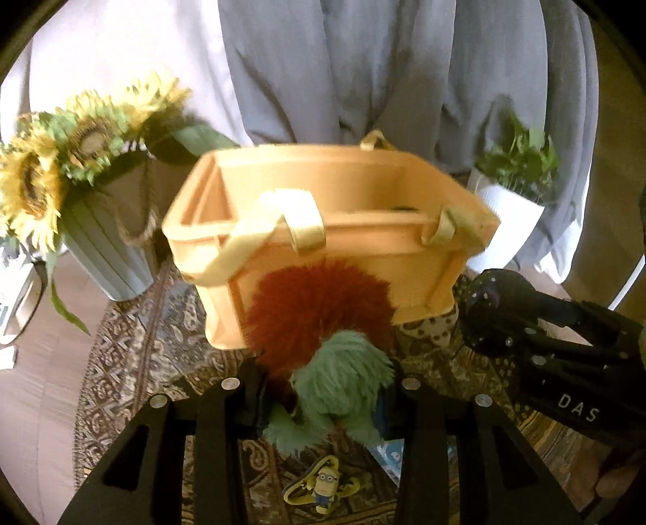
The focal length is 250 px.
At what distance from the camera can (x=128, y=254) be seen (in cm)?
22.4

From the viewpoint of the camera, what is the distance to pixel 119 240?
20.3 centimetres

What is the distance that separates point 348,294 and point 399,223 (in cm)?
9.1

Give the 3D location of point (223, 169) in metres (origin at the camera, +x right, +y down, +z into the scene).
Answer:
(-0.118, -0.128, 0.268)

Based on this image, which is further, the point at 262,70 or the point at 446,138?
the point at 446,138

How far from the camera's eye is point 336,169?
30.5 centimetres

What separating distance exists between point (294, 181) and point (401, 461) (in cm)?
32.2

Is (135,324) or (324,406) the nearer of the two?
(324,406)

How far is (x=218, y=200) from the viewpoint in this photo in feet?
0.843

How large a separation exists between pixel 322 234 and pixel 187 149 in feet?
0.698

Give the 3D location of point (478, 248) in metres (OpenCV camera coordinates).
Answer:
(0.144, -0.023, 0.193)

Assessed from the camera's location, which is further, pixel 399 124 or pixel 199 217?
pixel 399 124

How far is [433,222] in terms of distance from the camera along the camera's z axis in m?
0.168

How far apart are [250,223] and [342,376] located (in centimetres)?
10.3

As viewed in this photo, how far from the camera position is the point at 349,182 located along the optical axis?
1.055 ft

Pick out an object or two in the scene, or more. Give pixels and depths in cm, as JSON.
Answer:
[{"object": "rug", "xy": [133, 343], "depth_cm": 21.7}, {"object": "orange fabric basket", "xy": [403, 258], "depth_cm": 20.5}]

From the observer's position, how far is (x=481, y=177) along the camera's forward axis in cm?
28.0

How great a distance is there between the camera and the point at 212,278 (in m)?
0.157
